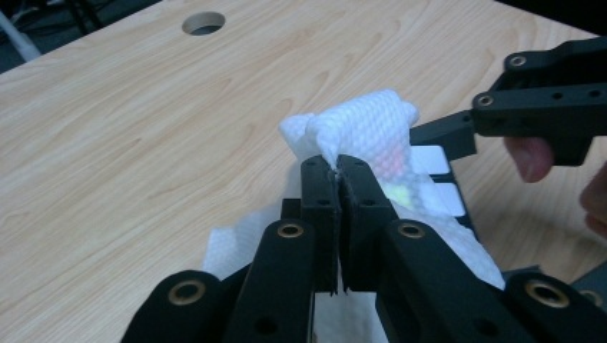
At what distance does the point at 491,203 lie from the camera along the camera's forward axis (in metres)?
0.211

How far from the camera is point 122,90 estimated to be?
0.294 m

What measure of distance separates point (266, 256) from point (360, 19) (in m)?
0.346

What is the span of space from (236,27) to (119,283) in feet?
0.920

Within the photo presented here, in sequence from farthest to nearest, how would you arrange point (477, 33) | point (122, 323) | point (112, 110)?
point (477, 33) → point (112, 110) → point (122, 323)

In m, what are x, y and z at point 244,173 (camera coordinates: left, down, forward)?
(0.045, 0.001, 0.233)

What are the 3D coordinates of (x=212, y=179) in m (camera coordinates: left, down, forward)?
(0.068, 0.005, 0.232)

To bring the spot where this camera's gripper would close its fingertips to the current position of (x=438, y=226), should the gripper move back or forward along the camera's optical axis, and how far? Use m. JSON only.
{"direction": "back", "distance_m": 0.023}

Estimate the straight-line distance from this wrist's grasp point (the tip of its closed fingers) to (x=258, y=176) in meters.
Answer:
0.125

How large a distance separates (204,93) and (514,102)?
24.5cm

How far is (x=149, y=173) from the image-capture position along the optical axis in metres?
0.237

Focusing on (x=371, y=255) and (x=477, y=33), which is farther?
(x=477, y=33)

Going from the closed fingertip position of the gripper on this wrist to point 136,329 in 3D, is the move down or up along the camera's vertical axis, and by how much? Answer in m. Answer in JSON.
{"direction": "down", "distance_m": 0.018}

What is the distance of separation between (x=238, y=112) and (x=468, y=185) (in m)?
0.191

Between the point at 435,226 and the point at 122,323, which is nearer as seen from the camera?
the point at 435,226

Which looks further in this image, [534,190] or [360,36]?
[360,36]

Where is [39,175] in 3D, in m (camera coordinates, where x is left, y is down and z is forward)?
(0.207, 0.002, 0.242)

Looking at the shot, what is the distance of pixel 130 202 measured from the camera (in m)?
0.224

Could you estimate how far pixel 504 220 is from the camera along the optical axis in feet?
0.666

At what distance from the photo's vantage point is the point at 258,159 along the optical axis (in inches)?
9.46

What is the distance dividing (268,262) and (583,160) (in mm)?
147

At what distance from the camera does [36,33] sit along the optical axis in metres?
1.425

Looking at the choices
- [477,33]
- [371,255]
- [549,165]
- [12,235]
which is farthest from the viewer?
[477,33]

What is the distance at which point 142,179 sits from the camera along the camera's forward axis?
235 millimetres

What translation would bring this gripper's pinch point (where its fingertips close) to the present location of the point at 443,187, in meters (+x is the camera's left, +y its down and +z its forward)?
(-0.043, -0.001, 0.004)

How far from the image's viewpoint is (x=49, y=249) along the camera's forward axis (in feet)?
0.676

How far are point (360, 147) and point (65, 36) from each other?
5.929 feet
